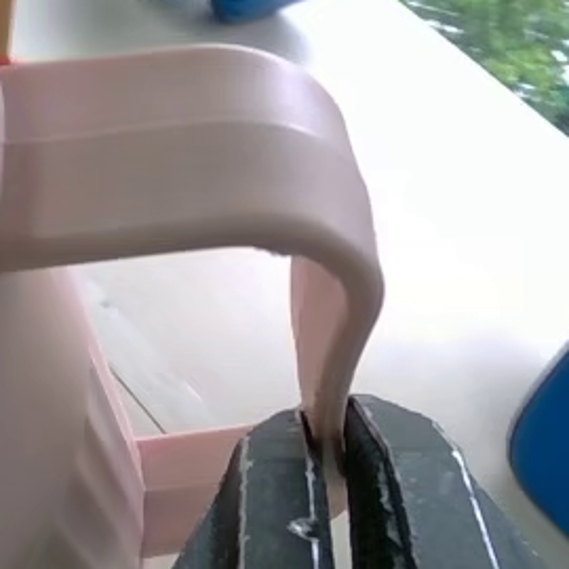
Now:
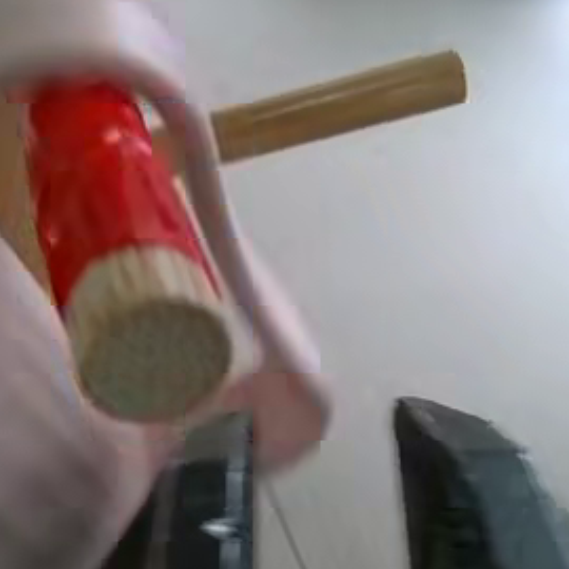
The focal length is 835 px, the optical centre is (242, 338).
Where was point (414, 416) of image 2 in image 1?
on the gripper
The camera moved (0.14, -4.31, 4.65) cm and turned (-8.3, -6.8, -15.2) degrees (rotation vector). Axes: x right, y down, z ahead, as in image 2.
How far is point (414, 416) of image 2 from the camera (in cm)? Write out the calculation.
In image 1: it moves with the camera, so can't triangulate
Depth by eye ≈ 8.9 cm
